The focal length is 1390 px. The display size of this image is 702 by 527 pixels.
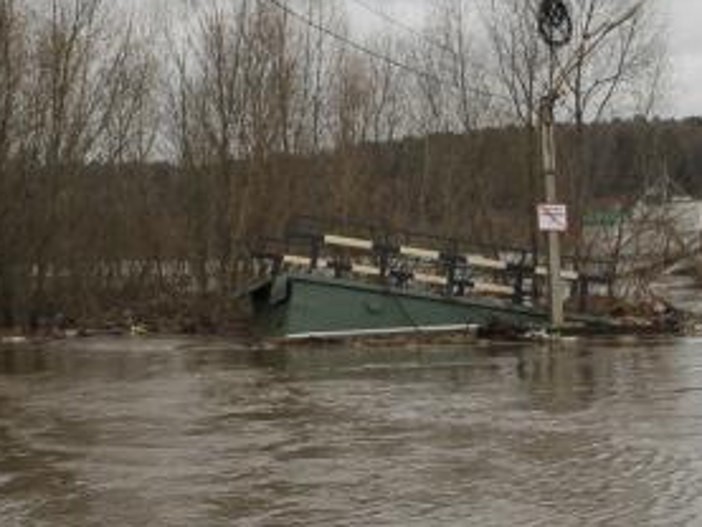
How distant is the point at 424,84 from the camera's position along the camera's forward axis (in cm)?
3387

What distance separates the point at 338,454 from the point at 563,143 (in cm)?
1915

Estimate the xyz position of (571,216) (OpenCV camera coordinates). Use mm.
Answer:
(4464, -947, 28007)

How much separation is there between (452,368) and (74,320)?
43.3 ft

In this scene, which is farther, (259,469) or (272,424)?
(272,424)

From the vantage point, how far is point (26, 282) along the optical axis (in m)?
29.0

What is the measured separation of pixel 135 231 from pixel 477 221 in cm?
768

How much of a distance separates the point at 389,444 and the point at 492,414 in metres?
2.08

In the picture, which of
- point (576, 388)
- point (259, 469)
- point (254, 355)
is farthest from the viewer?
point (254, 355)

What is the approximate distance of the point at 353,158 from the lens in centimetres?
3223

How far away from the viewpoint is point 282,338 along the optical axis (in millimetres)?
22873

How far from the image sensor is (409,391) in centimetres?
1535

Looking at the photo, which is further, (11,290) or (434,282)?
(11,290)

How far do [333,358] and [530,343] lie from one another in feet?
11.4

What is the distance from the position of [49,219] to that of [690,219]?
1830 cm

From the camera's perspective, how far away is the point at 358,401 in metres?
14.5

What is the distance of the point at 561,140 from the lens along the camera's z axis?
2905 centimetres

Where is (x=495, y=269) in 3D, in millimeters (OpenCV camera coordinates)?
(2453, 108, 23479)

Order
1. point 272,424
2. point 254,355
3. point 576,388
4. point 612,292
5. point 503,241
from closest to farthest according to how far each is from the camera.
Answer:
point 272,424 → point 576,388 → point 254,355 → point 612,292 → point 503,241

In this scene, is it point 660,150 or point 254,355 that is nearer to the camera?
point 254,355

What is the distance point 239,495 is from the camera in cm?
908

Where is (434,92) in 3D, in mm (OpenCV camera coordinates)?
(2030, -4131, 33668)

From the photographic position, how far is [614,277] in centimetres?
2542
